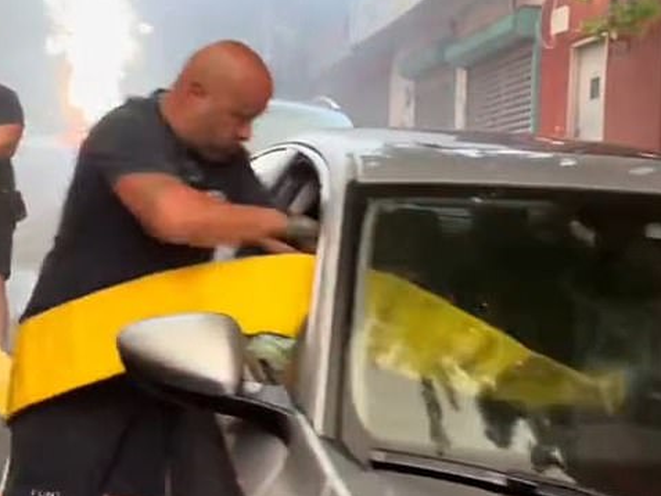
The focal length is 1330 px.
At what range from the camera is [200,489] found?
2191 mm

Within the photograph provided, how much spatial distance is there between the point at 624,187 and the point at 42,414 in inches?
43.0

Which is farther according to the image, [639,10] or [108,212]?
[639,10]

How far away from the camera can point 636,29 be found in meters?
5.85

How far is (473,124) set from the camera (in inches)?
335

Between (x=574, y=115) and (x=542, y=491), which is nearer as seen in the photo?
(x=542, y=491)

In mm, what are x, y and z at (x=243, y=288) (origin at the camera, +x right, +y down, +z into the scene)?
(-150, 70, 2293)

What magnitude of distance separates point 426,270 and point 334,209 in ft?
0.58

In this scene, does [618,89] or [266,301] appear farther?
[618,89]

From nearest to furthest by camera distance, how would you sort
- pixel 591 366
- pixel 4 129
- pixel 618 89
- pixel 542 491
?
pixel 542 491, pixel 591 366, pixel 4 129, pixel 618 89

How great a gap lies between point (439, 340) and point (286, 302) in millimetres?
292

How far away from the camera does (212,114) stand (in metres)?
2.30

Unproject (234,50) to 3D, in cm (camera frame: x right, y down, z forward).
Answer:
(-17, -34, 231)

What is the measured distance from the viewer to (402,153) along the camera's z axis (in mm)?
2258

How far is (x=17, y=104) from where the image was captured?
200 inches

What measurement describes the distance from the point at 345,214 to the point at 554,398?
434 millimetres

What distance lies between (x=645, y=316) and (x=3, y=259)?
11.2ft

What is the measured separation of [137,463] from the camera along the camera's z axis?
2436 millimetres

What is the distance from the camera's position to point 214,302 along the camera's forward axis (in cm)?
232

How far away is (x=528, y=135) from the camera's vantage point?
9.09 feet

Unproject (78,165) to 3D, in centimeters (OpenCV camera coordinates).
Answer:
(-45, -15, 240)

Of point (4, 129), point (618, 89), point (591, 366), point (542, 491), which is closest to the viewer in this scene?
point (542, 491)

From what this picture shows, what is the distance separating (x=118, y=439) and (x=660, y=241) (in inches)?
40.4
